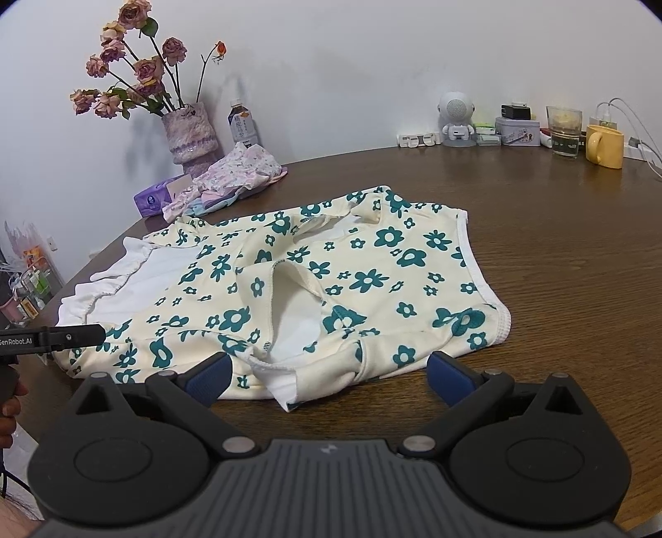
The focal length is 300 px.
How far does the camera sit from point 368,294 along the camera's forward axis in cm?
24.7

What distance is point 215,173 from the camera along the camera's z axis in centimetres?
62.0

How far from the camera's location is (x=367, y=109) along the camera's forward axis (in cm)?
68.8

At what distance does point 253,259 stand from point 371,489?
0.862ft

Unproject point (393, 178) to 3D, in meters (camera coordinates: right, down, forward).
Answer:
(0.108, -0.172, 0.502)

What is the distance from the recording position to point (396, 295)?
22.7 centimetres

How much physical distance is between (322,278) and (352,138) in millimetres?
587

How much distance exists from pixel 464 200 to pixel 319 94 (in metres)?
0.521

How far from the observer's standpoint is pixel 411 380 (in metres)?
0.175

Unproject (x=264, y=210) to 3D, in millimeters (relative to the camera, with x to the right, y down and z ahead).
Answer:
(-108, -112, 493)

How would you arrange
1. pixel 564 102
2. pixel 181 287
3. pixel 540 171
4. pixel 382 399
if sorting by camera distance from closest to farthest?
pixel 382 399 < pixel 181 287 < pixel 540 171 < pixel 564 102

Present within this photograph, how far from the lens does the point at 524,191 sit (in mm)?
368

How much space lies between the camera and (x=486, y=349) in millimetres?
178

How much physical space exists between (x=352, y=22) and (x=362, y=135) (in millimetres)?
309

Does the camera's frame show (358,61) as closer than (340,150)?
Yes

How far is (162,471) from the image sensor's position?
4.0cm

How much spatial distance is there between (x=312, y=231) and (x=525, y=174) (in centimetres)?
37.9

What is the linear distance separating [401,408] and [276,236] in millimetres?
217

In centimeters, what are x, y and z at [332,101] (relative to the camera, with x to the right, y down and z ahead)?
(0.6, -45.0, 69.2)

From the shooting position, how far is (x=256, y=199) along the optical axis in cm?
55.8

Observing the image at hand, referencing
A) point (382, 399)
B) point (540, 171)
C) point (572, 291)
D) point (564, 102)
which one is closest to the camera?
point (382, 399)

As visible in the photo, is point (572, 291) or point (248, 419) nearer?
point (248, 419)
